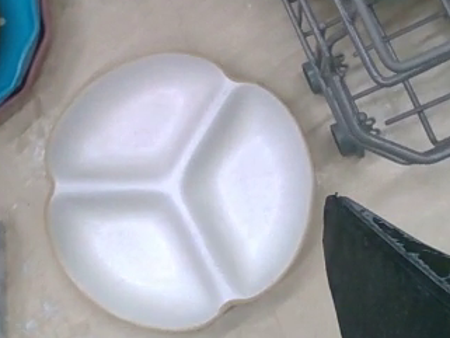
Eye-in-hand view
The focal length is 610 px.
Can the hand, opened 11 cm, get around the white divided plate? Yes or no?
no

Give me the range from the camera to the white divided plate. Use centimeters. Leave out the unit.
46.3

